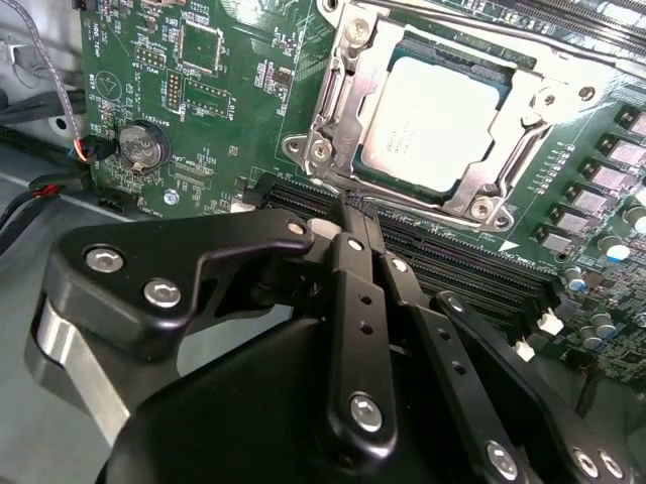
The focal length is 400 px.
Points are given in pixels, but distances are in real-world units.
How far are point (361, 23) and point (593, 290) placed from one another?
0.497ft

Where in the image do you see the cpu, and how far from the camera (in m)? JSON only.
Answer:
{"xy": [429, 121], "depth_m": 0.145}

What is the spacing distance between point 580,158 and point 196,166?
0.525ft

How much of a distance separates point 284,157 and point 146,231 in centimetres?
9.5

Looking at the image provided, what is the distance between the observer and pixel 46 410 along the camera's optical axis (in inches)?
5.02

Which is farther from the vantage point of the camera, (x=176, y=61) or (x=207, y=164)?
(x=207, y=164)

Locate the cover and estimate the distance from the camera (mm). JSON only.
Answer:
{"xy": [525, 132], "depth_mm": 143}

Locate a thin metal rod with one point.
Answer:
(338, 191)

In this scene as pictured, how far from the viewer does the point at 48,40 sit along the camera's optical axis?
0.181 meters

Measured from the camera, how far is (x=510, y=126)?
14.2cm

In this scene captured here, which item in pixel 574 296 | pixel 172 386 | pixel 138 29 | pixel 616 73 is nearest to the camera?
pixel 172 386

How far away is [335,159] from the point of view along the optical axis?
162 mm

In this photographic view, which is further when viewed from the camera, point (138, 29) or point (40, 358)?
point (138, 29)

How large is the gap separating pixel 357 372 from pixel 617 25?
13.6cm

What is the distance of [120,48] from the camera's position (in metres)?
0.162

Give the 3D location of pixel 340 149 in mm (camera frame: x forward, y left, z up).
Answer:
(159, -8, 35)

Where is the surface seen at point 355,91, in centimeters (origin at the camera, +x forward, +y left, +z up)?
(14.5, -1.2, 5.4)

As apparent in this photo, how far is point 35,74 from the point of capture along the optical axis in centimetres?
19.3

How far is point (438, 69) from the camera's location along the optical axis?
0.444 feet

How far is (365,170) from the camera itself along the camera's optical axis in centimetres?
16.4
